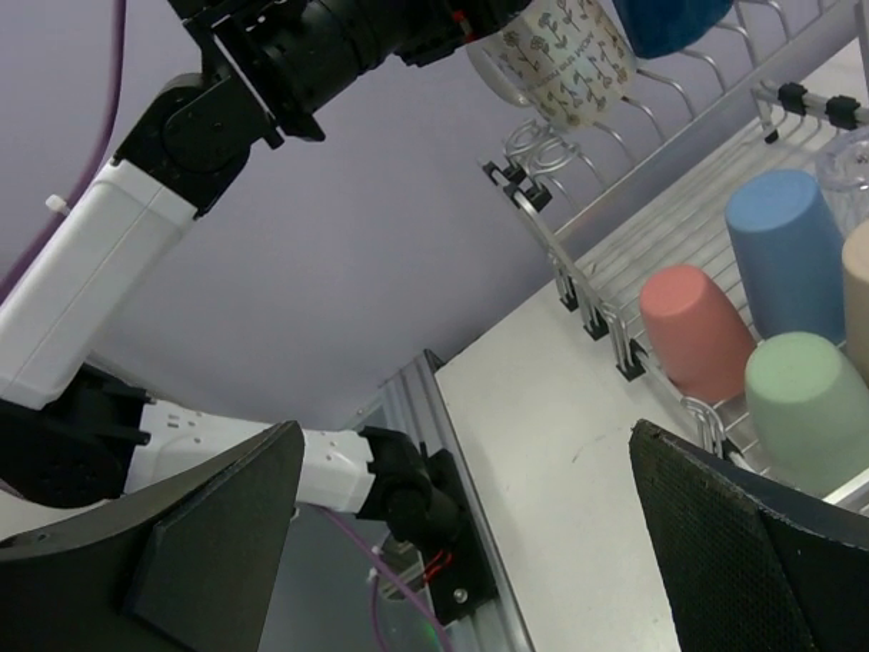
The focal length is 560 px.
Query: Is the white flower-printed mug seen at (560, 50) past the 300 millimeters mark from the gripper's fingertips when measured in a straight line?
A. No
B. Yes
Result: B
Query: which way do i move the gripper sideways to line up with the dark blue mug seen at (662, 27)?
A. left
B. right
Result: B
